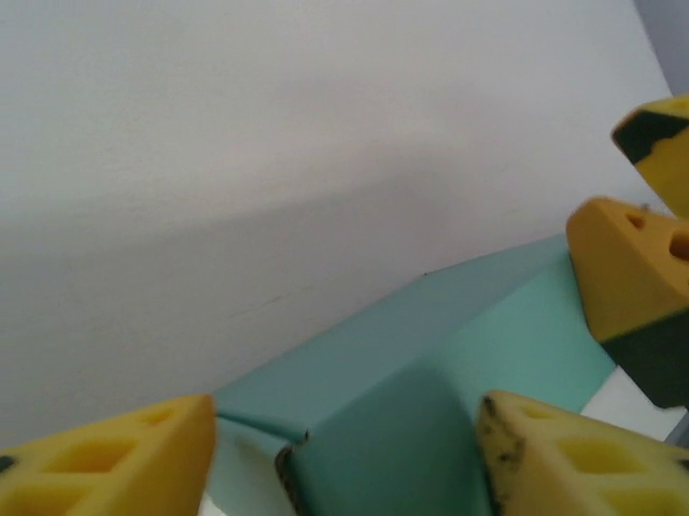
> Would the spot at pixel (511, 246) be farther from the viewpoint than the spot at pixel (561, 301)? True or false?
true
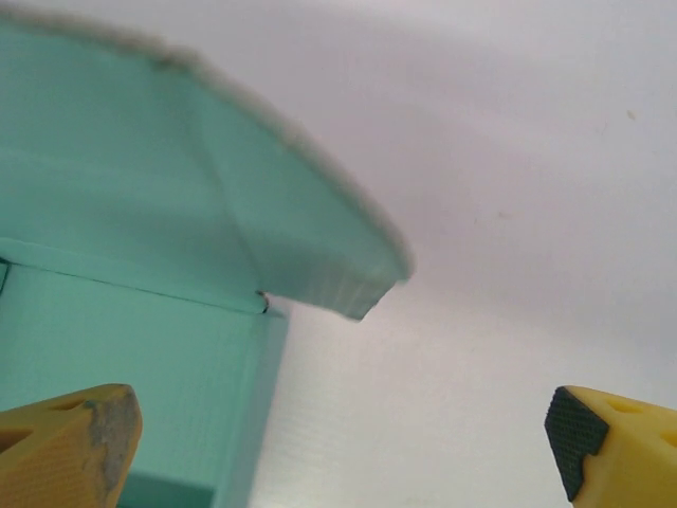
> Would the spot at pixel (593, 397) be farther from the viewpoint than the spot at pixel (552, 309)? True or false?
false
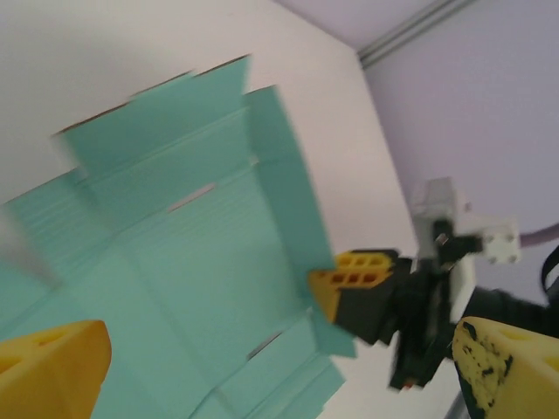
> Would the spot at pixel (487, 80) be farther from the viewpoint than the spot at pixel (141, 60)? True or false?
true
